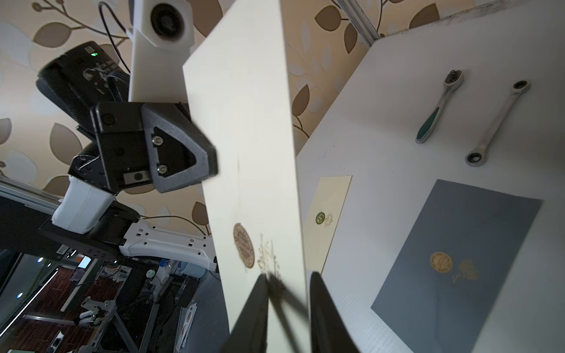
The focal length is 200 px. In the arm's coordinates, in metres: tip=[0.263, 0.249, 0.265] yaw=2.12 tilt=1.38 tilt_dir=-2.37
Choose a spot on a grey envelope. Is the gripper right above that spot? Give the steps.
Grey envelope: at (473, 223)
Going straight down, the gripper lands at: (288, 285)
Offset right in the image ≈ 0.070 m
Offset up in the image ≈ 0.113 m
Image right, in the arm's axes = (cos(yaw), sin(yaw)) = (cos(2.12), sin(2.12)) = (-0.522, 0.853)
Image up, in the arm's axes = (-sin(yaw), cos(yaw)) = (-0.853, -0.522)
Move = offset right × image right + offset up × image up = 0.070 × (-0.522, 0.853) + 0.113 × (-0.853, -0.522) = (-0.133, 0.001) m
New position = tip + move = (0.263, 0.249) + (-0.133, 0.001) = (0.130, 0.250) m
Distance to move = √((-0.133)² + 0.001²) = 0.133 m
Lined up (within 0.02 m)? 0.133 ≥ 0.02, so no
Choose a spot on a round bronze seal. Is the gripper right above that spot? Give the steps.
Round bronze seal: at (244, 245)
Going straight down, the gripper lands at: (288, 285)
Offset right in the image ≈ -0.027 m
Offset up in the image ≈ 0.025 m
Image right, in the arm's axes = (cos(yaw), sin(yaw)) = (cos(2.12), sin(2.12)) = (-0.522, 0.853)
Image up, in the arm's axes = (-sin(yaw), cos(yaw)) = (-0.853, -0.522)
Move = offset right × image right + offset up × image up = -0.027 × (-0.522, 0.853) + 0.025 × (-0.853, -0.522) = (-0.007, -0.036) m
New position = tip + move = (0.263, 0.249) + (-0.007, -0.036) = (0.256, 0.213) m
Distance to move = √((-0.007)² + (-0.036)²) = 0.037 m
Lined up (within 0.02 m)? 0.037 ≥ 0.02, so no
